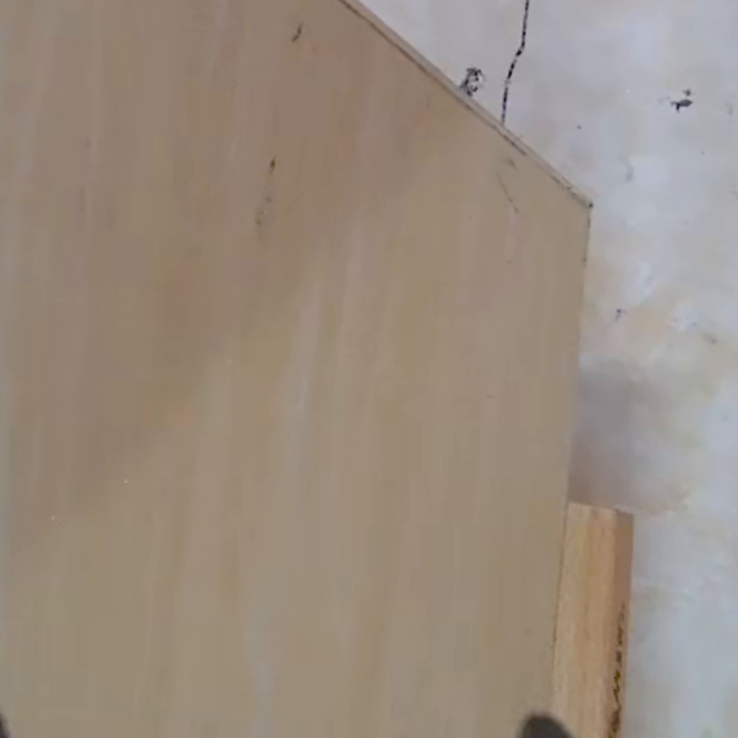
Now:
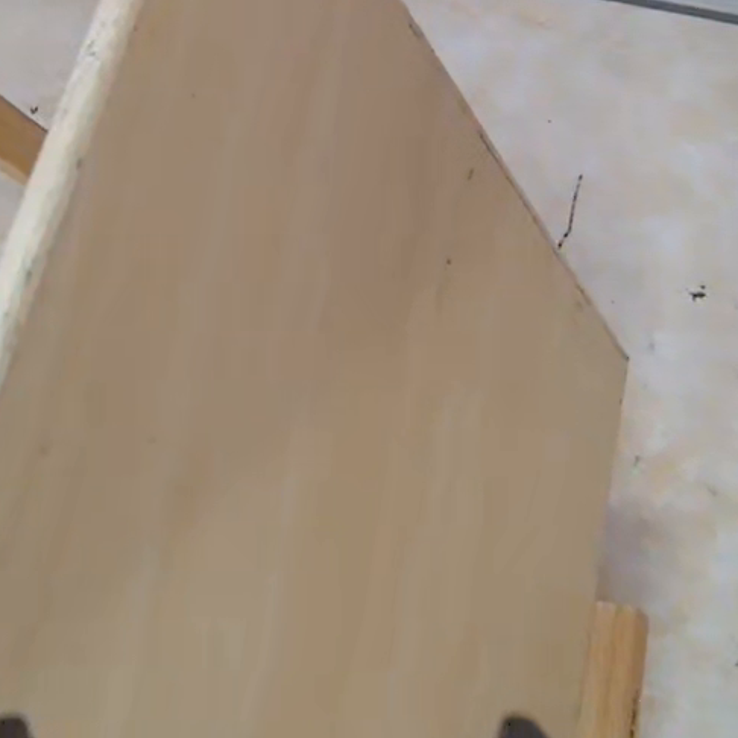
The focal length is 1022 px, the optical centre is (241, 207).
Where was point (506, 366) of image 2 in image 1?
[393, 274]
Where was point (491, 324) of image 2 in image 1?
[360, 226]
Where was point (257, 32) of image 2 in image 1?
out of view
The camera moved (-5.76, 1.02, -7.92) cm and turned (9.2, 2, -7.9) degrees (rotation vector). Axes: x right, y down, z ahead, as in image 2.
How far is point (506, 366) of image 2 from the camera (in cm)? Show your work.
Same point in image 1: (393, 274)
Lens distortion: small, but non-square pixels can throw off triangulation
Depth by eye ≈ 30.4 cm
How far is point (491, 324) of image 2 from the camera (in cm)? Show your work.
Same point in image 1: (360, 226)
Lens distortion: small, but non-square pixels can throw off triangulation
Depth by eye ≈ 29.6 cm
